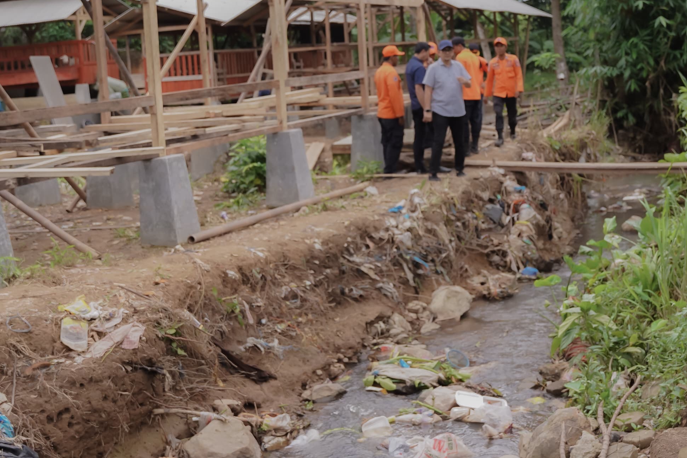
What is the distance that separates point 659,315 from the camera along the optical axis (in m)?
6.76

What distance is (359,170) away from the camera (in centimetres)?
1225

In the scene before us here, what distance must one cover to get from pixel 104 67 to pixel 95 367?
5.22 meters

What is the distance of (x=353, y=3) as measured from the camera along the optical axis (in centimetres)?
1233

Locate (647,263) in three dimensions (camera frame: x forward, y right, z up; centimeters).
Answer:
(698, 228, -26)

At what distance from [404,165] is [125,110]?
452 cm

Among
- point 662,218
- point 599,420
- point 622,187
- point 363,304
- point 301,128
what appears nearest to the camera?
point 599,420

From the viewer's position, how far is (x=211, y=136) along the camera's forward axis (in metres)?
9.54

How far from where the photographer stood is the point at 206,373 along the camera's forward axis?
7013 millimetres

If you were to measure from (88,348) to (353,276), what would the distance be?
3.39 meters

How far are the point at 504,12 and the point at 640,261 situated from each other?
16.2 m

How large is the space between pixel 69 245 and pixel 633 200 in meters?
8.59

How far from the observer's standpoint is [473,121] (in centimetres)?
1341

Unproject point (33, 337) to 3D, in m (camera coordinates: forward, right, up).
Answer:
(6.18, -1.99, -0.69)

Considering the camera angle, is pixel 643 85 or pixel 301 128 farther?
pixel 643 85

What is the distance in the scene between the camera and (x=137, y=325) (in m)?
6.64

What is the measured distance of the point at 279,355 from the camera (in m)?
7.75

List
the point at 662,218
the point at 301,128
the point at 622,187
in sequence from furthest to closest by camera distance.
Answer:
the point at 622,187 > the point at 301,128 > the point at 662,218

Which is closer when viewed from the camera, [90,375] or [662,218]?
[90,375]

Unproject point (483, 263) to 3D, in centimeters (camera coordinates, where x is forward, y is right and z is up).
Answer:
(1080, 162, -40)

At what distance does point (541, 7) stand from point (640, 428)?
73.5ft

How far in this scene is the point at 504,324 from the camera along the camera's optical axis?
8.97 m

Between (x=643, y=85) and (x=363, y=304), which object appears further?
(x=643, y=85)
